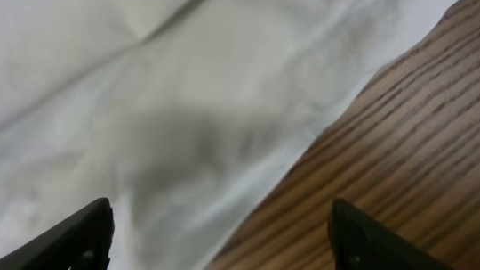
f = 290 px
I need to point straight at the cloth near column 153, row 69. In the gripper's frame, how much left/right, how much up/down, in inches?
left by 1.0in; up by 1.5in

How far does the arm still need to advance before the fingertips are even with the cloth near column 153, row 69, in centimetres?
3.6cm

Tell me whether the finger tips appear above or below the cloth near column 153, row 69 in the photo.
below

